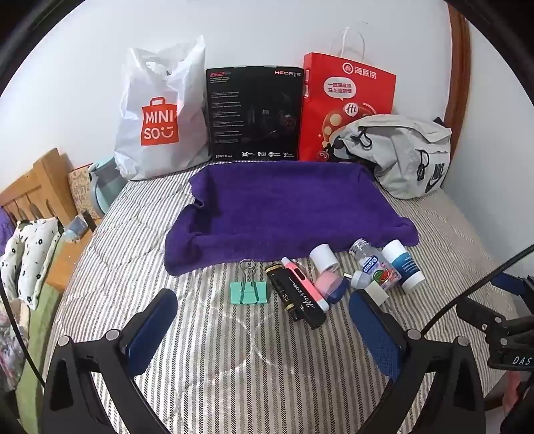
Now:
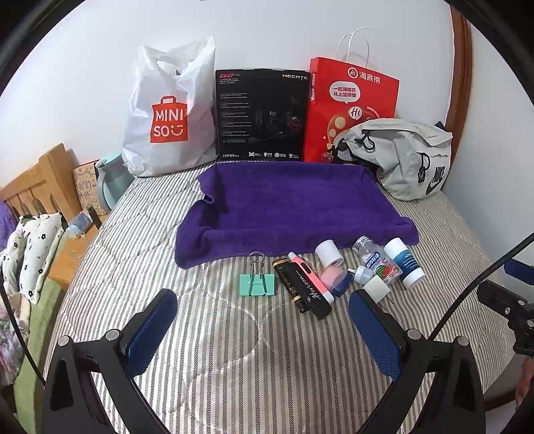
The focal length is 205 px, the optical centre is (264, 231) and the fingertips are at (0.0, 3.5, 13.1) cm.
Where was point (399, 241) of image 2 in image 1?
[398, 243]
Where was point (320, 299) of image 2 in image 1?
[314, 308]
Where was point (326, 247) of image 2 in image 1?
[321, 251]
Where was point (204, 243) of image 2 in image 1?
[195, 250]
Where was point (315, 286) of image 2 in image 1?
[309, 294]
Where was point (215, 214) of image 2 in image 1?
[207, 218]
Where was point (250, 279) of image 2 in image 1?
[242, 287]
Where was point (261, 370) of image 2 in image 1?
[253, 381]
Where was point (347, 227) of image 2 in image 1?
[344, 229]
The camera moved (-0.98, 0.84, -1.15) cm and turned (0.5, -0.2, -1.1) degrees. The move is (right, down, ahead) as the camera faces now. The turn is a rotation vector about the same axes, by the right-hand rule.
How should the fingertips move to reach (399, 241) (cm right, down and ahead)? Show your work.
Match in image 1: (398, 243)
Lens distortion: too large to triangulate
Estimated depth ≈ 26.0 cm
Right of the camera ≈ 20.3 cm
Down from the camera ≈ 1.5 cm
Offset = (right, down, depth) − fingertips = (20.3, 1.5, 26.0) − (0.0, 3.5, 13.1) = (20.3, -2.0, 12.9) cm
Between the fingers? no
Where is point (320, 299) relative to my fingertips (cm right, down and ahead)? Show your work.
Match in image 1: (314, 308)
Lens distortion: small
Without the rotation = (314, 308) rotated by (-0.5, 0.2, 1.1) degrees = (313, 311)
Shift in y = 311 − 299 = 12 px
Pixels from centre = 311 − 231 = 80 px
Depth = (focal length × move down − pixels from centre × move ahead) ÷ shift = (205 × 0.84 − 80 × (-1.15)) ÷ 12 = (172.2 − (-92)) ÷ 12 = 264.2 ÷ 12 = 22.0 cm
Right of the camera ≈ 6.5 cm
Down from the camera ≈ 7.9 cm
Offset = (right, down, depth) − fingertips = (6.5, 7.9, 22.0) − (0.0, 3.5, 13.1) = (6.5, 4.4, 8.9) cm
Between the fingers? no
